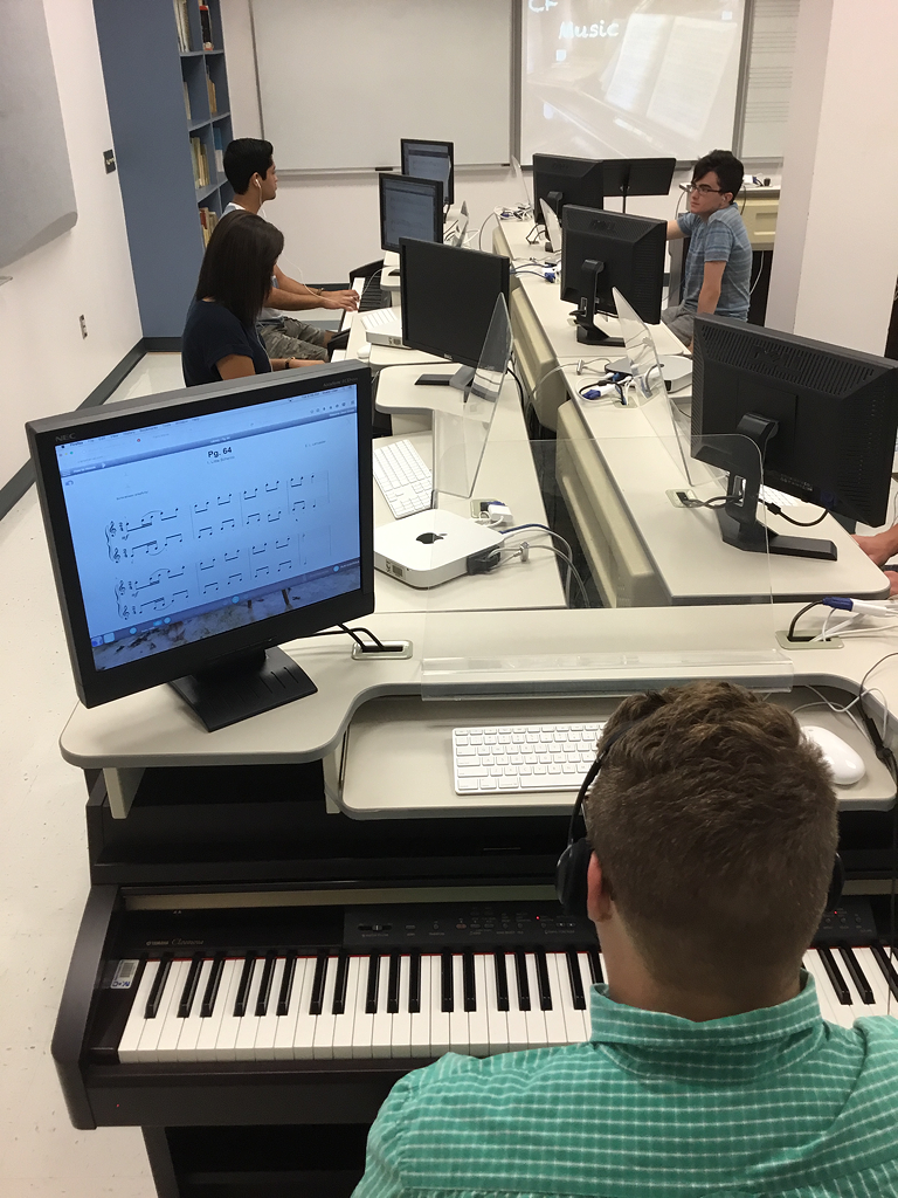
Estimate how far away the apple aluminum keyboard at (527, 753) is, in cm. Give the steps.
Edge pixels: (453, 761), (595, 756)
True size ≈ 20.2 cm
Apparent size = √((595 − 453)² + (761 − 756)²) = 142 px
Focal length ≈ 980 px
Distance from the camera = focal length × true size ÷ apparent size = 980 × 20.2 ÷ 142 = 139.4 cm
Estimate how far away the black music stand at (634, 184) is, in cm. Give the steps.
Edge pixels: (602, 171), (674, 171)
True size ≈ 37.6 cm
Apparent size = 674 − 602 = 72 px
Distance from the camera = focal length × true size ÷ apparent size = 980 × 37.6 ÷ 72 = 511.8 cm
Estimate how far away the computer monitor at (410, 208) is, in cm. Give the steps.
Edge pixels: (397, 174), (398, 253)
True size ≈ 35.2 cm
Apparent size = √((398 − 397)² + (253 − 174)²) = 79 px
Distance from the camera = focal length × true size ÷ apparent size = 980 × 35.2 ÷ 79 = 436.7 cm
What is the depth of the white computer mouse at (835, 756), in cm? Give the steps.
Edge pixels: (812, 725), (850, 785)
True size ≈ 9.8 cm
Apparent size = √((850 − 812)² + (785 − 725)²) = 71 px
Distance from the camera = focal length × true size ÷ apparent size = 980 × 9.8 ÷ 71 = 135.3 cm
